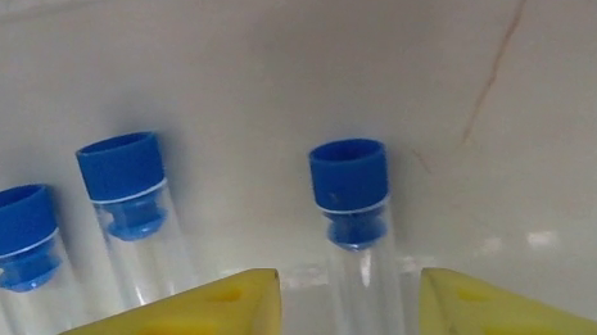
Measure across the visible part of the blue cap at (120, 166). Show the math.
True size ≈ 1.5 cm
Edge pixels: (84, 178), (160, 155)
Size in pixels = √((160 - 84)² + (178 - 155)²) = 79 px
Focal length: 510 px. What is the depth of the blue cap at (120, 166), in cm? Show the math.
Distance from the camera = focal length · true size / size in pixels = 510 · 1.5 / 79 = 9.7 cm
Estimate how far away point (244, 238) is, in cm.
11.4
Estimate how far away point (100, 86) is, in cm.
10.7
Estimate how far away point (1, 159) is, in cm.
11.3
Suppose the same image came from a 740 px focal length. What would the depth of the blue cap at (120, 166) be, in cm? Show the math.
Distance from the camera = focal length · true size / size in pixels = 740 · 1.5 / 79 = 14.1 cm
